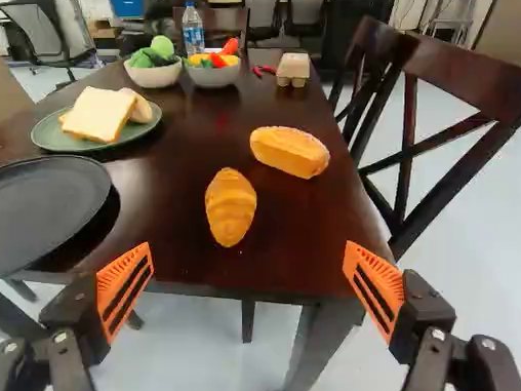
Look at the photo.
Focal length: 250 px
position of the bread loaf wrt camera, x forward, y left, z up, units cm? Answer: (37.3, -6.5, 7.6)
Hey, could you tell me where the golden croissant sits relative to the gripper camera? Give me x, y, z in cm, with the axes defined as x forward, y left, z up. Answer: (29.4, 2.0, -0.7)
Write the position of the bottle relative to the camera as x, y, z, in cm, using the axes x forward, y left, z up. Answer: (71.9, 16.0, 50.4)
